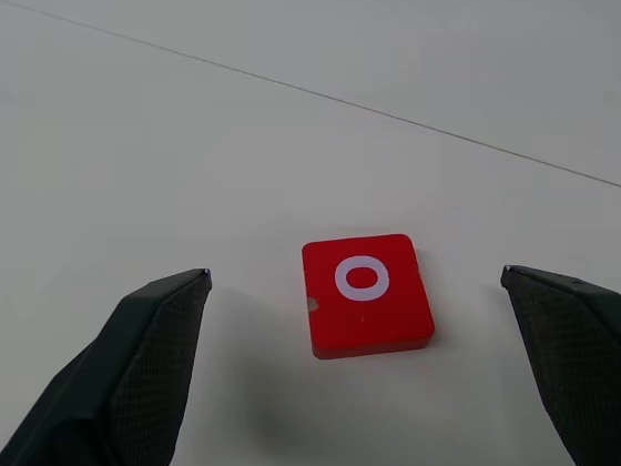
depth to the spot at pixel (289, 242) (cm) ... 13.1
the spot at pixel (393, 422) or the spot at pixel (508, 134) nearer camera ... spot at pixel (393, 422)
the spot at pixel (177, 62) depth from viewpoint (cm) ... 19.1
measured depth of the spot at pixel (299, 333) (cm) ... 11.5
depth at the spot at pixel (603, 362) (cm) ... 6.5
